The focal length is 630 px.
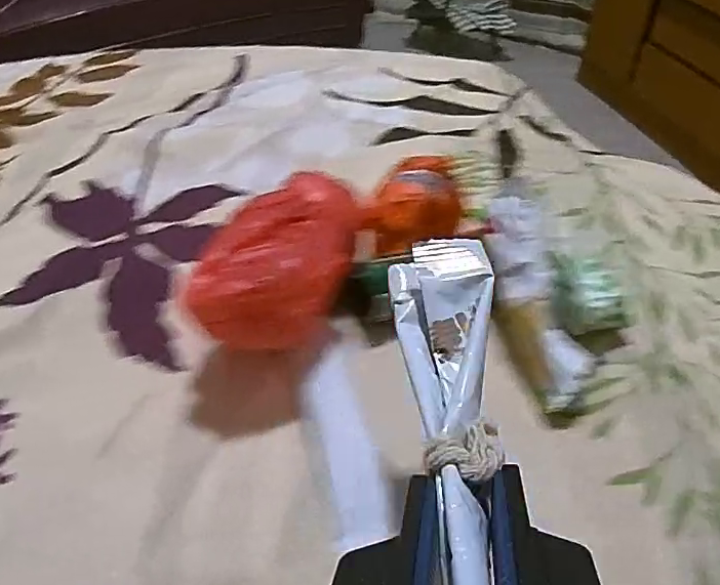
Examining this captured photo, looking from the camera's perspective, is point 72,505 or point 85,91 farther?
point 85,91

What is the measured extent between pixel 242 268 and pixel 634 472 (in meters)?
0.14

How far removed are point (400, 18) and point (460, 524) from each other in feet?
8.63

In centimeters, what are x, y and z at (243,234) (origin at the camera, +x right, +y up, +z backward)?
(-3.9, 1.9, -20.6)

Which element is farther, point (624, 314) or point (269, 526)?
point (624, 314)

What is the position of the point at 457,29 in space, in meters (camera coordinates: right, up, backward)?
(0.327, 0.966, -2.141)

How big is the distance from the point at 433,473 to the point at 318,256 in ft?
0.34

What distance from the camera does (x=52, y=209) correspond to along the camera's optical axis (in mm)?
290

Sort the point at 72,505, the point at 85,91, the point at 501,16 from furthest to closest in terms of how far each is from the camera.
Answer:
the point at 501,16 → the point at 85,91 → the point at 72,505

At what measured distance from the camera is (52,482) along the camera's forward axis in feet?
0.58

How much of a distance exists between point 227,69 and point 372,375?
0.35 m

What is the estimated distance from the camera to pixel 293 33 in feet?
6.46

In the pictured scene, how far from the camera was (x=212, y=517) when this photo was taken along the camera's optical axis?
174 mm

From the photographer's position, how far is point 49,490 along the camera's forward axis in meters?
0.17

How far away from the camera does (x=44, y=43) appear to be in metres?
1.52

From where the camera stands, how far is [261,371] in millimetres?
218

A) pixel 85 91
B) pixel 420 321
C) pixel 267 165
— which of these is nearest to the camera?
pixel 420 321

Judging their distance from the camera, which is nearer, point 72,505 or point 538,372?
point 72,505

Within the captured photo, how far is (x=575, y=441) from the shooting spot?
0.659 feet

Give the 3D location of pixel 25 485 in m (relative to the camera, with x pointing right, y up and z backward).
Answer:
(-0.110, -0.058, -0.176)

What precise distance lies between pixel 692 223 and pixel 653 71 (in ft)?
5.62

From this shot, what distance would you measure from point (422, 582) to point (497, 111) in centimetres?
40.4

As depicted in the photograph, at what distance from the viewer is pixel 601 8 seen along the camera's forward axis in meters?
1.89
